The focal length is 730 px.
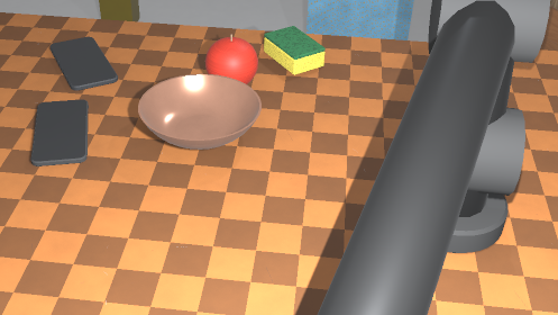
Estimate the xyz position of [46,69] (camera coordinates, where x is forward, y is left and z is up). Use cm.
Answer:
(117.0, 37.5, 14.2)

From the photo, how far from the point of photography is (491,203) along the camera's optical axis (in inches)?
34.76

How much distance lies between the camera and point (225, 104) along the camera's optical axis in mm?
1077

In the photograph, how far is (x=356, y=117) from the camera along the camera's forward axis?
1087 millimetres

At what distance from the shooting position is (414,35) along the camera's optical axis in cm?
288.5

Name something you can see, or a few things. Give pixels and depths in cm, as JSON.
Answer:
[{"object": "bowl", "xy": [200, 110], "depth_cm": 107.8}, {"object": "sponge", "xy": [294, 50], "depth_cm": 117.6}, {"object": "phone", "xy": [83, 63], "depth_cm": 117.2}]

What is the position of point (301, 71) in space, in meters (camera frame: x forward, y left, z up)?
(1.182, -0.036, 0.138)

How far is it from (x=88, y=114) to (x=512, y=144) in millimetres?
596

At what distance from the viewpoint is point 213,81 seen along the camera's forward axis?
1.08 m

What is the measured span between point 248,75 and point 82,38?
0.33m

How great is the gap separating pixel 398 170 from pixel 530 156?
0.48 metres

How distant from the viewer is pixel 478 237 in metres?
0.85

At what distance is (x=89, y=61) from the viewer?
117.8 cm

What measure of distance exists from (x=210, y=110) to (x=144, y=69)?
0.564 ft

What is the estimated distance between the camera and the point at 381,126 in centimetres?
107.0
